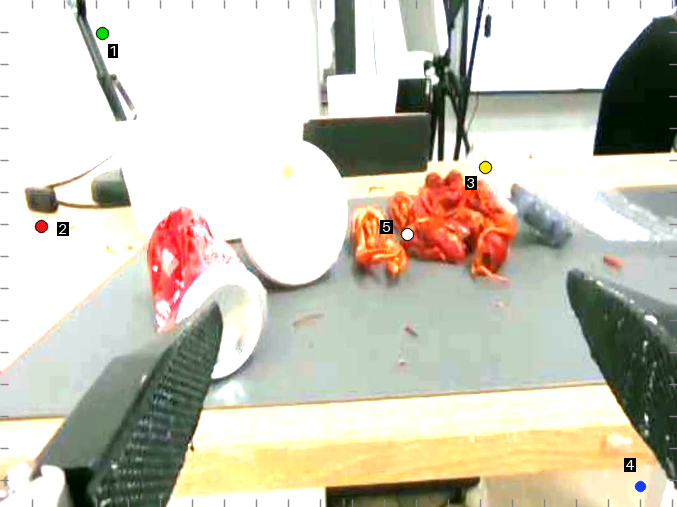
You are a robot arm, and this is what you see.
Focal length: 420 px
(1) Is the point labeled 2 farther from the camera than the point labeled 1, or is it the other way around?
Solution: The point labeled 1 is deeper.
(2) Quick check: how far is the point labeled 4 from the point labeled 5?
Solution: Looks like 127.1 cm.
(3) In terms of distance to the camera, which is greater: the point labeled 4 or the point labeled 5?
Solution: The point labeled 4, I'd say.
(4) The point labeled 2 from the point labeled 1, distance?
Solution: roughly 36.0 cm
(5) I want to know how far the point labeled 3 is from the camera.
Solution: Approximately 49.2 cm.
